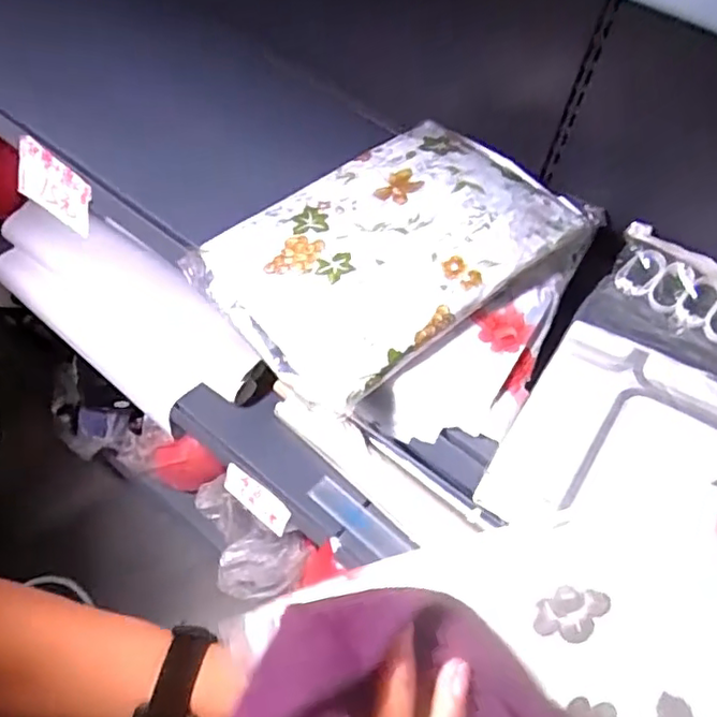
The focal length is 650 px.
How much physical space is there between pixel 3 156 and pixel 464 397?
112.1 centimetres

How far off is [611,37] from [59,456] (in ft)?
4.779

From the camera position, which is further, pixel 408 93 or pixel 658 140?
pixel 408 93

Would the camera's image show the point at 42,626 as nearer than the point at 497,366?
Yes

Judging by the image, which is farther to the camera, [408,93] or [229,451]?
[229,451]

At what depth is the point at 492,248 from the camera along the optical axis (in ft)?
2.054

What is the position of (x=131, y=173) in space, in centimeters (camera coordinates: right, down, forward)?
(-39.8, -32.5, 114.5)

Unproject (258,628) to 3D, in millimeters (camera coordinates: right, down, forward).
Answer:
(-45, 122, 296)

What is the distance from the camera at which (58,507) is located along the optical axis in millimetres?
1612

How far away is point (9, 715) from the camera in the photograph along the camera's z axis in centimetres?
34.1

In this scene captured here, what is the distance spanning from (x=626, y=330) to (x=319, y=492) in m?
0.550

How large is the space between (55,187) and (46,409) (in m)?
0.886

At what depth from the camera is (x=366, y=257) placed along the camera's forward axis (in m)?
0.626

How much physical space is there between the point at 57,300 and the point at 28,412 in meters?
0.402

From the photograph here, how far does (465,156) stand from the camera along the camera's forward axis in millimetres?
695

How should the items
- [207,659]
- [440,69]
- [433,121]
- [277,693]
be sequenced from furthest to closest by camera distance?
1. [433,121]
2. [440,69]
3. [207,659]
4. [277,693]

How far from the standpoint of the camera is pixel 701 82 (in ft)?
1.993

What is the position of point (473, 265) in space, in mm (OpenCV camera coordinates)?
(110, -88, 620)

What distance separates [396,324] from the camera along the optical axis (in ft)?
1.934

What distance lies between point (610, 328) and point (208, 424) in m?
0.668

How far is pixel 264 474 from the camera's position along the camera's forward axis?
1.058 metres

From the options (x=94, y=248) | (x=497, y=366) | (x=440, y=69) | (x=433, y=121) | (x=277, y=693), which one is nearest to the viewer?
(x=277, y=693)

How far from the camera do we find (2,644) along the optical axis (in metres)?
0.349
